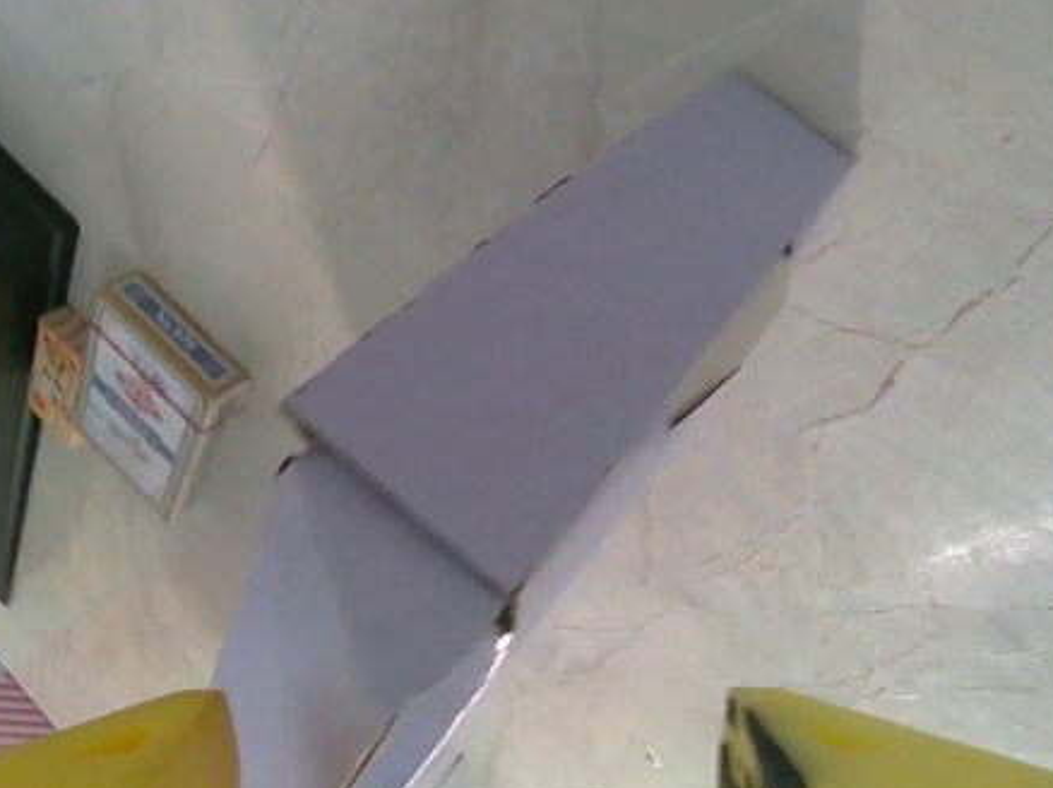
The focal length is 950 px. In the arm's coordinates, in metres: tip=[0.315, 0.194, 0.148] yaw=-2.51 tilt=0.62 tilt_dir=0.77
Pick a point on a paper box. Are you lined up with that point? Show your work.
Paper box: at (489, 428)
Going straight down, the gripper lands at: (866, 267)
Error right in the picture: about -0.016 m
Error up in the picture: about 0.017 m (as if seen from straight overhead; perspective puts the point's pixel below the landing spot)
Picture right, in the arm's axes = (cos(yaw), sin(yaw)) = (cos(-2.51), sin(-2.51)) = (-0.807, -0.590)
Picture up, in the arm's axes = (-sin(yaw), cos(yaw)) = (0.590, -0.807)
Move = error right * picture right + error up * picture up = -0.016 * (-0.807, -0.590) + 0.017 * (0.590, -0.807) = (0.023, -0.004) m
Goal = tip + move = (0.315, 0.194) + (0.023, -0.004) = (0.338, 0.190) m
Distance to move = sqrt(0.023^2 + (-0.004)^2) = 0.023 m
Lined up (within 0.02 m)? 0.023 >= 0.02, so no
